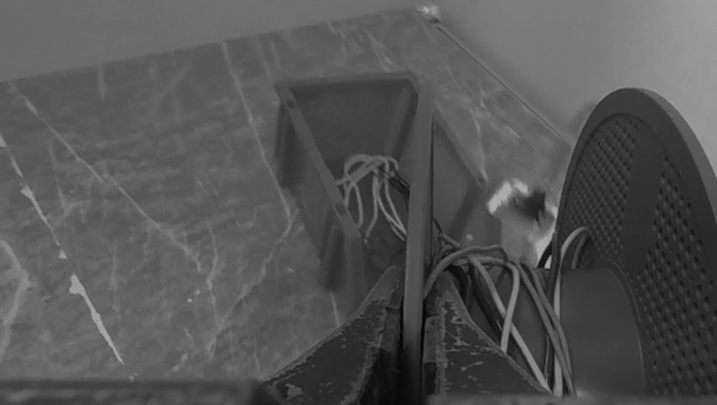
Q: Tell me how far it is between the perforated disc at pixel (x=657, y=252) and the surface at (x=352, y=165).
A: 554 millimetres
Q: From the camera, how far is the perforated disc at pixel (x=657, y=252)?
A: 141 millimetres
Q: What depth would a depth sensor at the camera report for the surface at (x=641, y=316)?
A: 148 millimetres
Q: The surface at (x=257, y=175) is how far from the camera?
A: 665 millimetres
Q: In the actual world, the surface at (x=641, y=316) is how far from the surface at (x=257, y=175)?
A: 551 millimetres
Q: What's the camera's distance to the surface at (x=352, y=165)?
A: 687 millimetres
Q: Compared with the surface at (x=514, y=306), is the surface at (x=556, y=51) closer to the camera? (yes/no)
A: no
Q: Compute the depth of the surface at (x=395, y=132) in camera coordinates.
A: 685 millimetres
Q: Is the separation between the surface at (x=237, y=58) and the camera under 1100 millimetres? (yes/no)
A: yes
